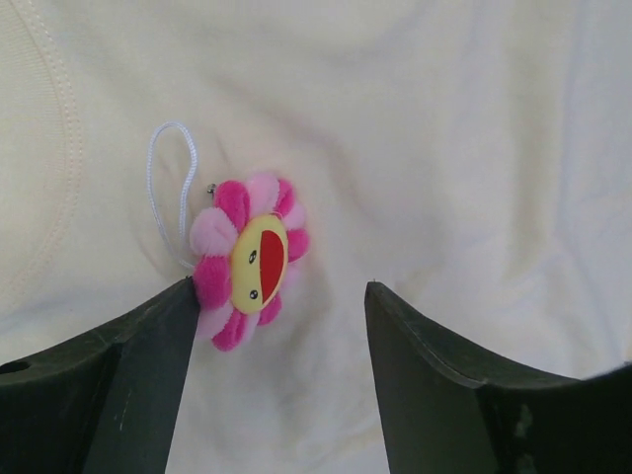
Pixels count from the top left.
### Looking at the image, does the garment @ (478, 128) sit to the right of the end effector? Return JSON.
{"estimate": true}

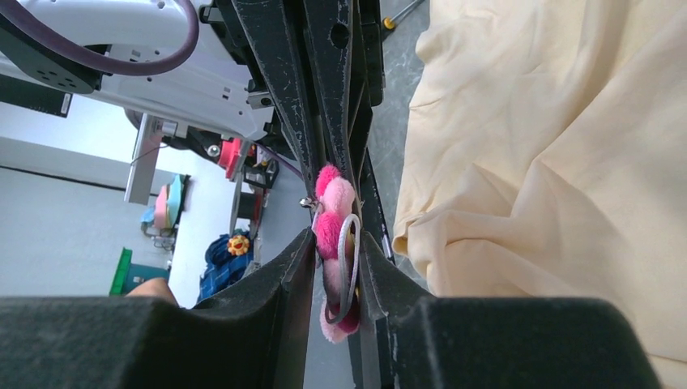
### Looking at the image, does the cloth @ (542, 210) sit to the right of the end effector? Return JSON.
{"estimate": true}

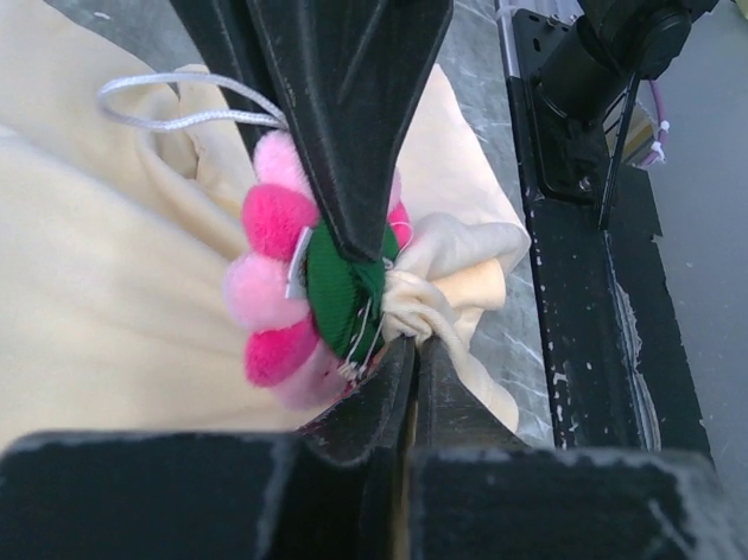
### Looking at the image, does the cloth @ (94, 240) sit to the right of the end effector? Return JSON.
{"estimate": false}

